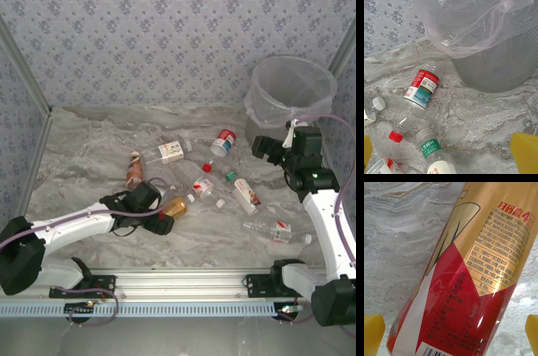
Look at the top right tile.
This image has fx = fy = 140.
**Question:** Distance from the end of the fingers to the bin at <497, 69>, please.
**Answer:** 199mm

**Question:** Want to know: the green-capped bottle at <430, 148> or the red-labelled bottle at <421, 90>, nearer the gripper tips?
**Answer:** the green-capped bottle

